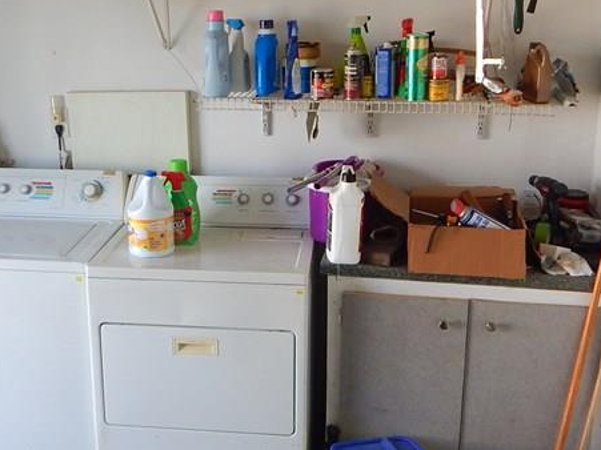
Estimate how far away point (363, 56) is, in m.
3.053
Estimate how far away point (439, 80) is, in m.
2.988
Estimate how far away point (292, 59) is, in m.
2.939
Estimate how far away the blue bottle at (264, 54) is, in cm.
318.3
